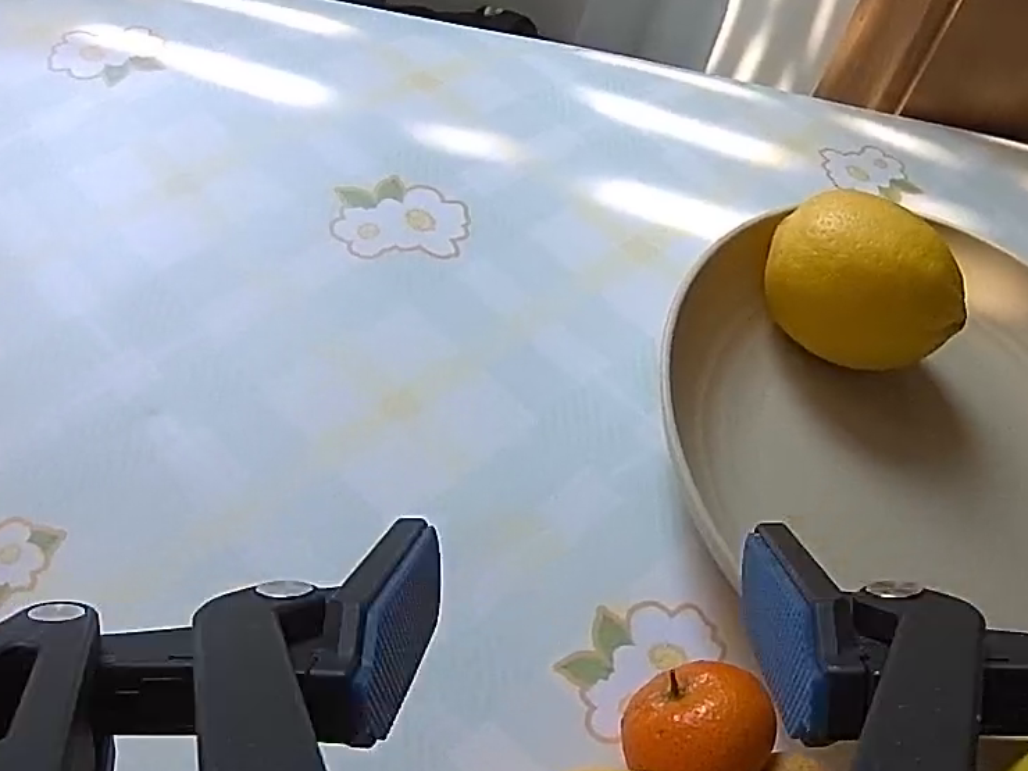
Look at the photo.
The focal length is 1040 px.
(1) What is the depth value of the bare plate in inches?
Solution: Its depth is about 12.7 inches.
(2) Guess how far the lemon located at (863,282) is from the lens. Report lengths in inches.
Solution: That's 11.9 inches.
(3) What's the distance between the bare plate located at (1017,471) and the lemon located at (863,282) in inches?
Solution: The distance is about 3.5 inches.
